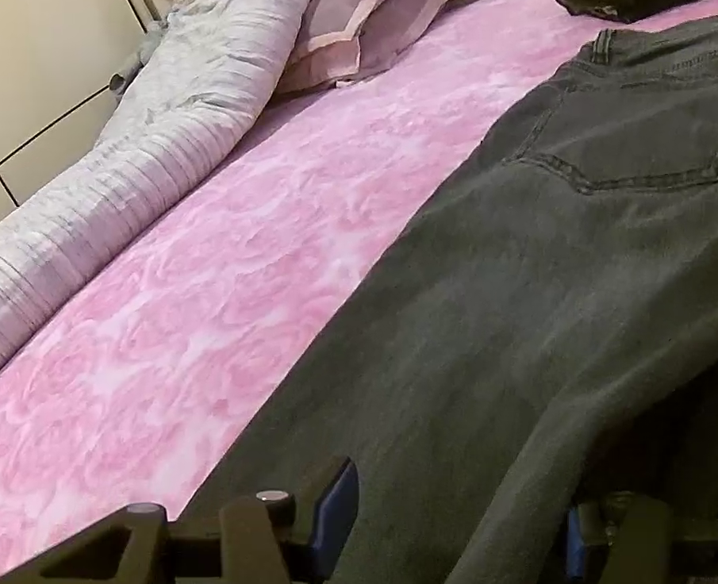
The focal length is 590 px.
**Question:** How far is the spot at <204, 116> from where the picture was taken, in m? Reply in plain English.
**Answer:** In this image, the depth of the spot at <204, 116> is roughly 0.862 m.

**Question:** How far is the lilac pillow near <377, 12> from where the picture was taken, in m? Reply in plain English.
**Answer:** In this image, the depth of the lilac pillow near <377, 12> is roughly 0.964 m.

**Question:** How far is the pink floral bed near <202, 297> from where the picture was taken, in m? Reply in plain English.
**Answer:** In this image, the depth of the pink floral bed near <202, 297> is roughly 0.505 m.

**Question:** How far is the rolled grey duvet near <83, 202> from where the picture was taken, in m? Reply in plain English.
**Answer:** In this image, the depth of the rolled grey duvet near <83, 202> is roughly 0.743 m.

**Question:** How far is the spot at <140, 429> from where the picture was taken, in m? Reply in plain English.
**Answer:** In this image, the depth of the spot at <140, 429> is roughly 0.373 m.

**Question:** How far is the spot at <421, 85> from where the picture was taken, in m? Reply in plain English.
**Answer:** In this image, the depth of the spot at <421, 85> is roughly 0.751 m.

